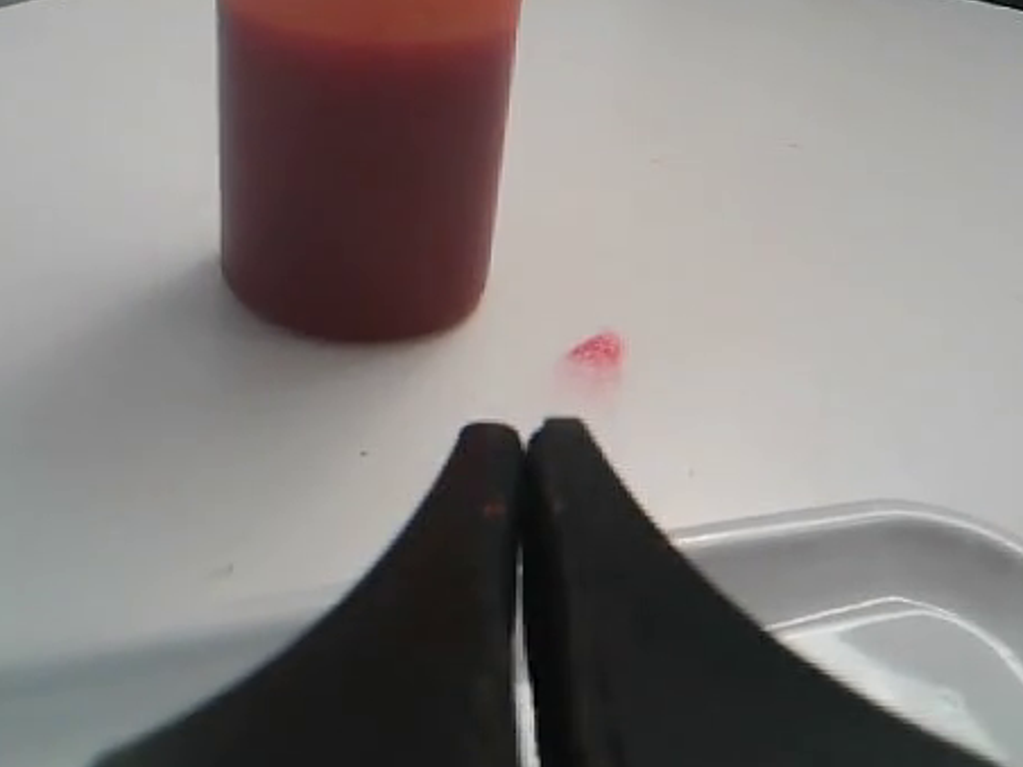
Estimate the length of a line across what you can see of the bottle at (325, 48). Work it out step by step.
Real size ≈ 6.4 cm
Edges: (220, 48), (514, 48)
Apparent size = 514 - 220 = 294 px
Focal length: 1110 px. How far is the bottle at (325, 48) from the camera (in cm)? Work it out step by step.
Depth = focal length · real size / apparent size = 1110 · 6.4 / 294 = 24.2 cm
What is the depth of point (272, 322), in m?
0.264
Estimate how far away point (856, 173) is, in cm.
39.9
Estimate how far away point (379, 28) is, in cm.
22.6
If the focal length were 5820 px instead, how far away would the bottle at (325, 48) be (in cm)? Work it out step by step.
Depth = focal length · real size / apparent size = 5820 · 6.4 / 294 = 126.7 cm
